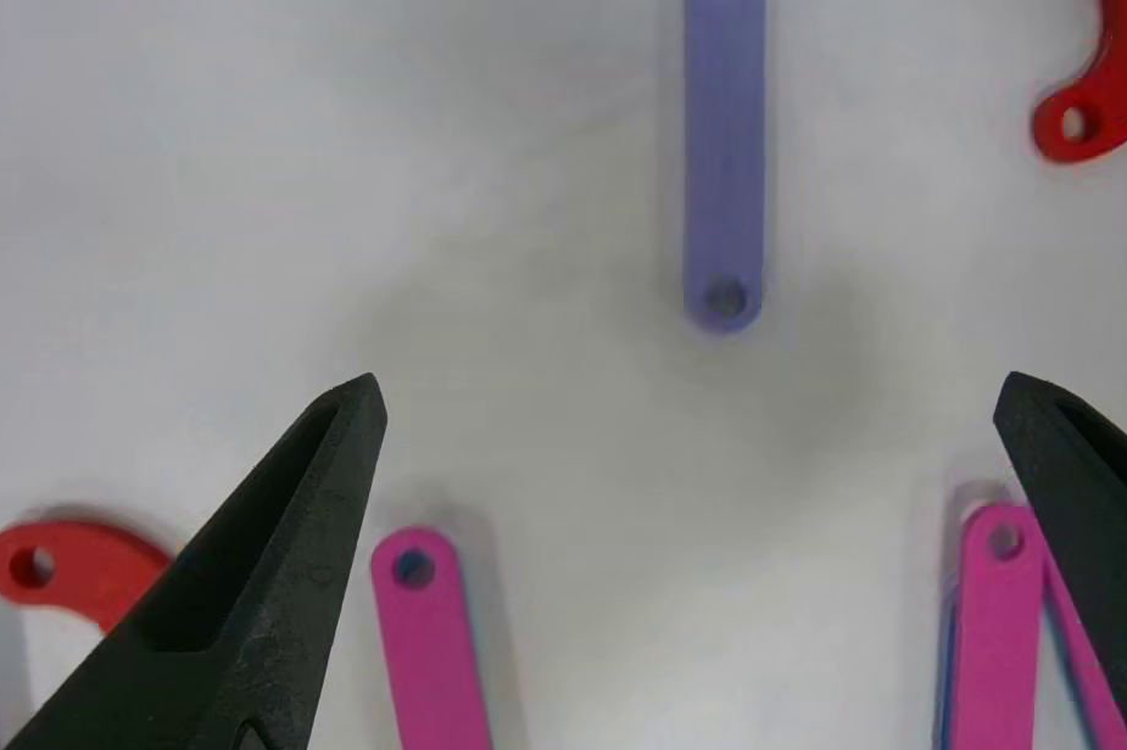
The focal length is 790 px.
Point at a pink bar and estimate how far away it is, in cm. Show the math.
Pixel: (430, 649)
Edge pixels: (394, 703), (479, 687)
Apparent size = √((479 − 394)² + (703 − 687)²) = 86 px
Actual size ≈ 2.0 cm
Depth = focal length × actual size / apparent size = 790 × 2.0 / 86 = 18.4 cm
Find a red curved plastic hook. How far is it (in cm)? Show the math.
Pixel: (73, 564)
Edge pixels: (60, 607), (89, 522)
Apparent size = √((89 − 60)² + (607 − 522)²) = 90 px
Actual size ≈ 2.1 cm
Depth = focal length × actual size / apparent size = 790 × 2.1 / 90 = 18.4 cm
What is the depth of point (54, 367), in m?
0.181
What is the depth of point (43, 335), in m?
0.181
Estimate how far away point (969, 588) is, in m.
0.190
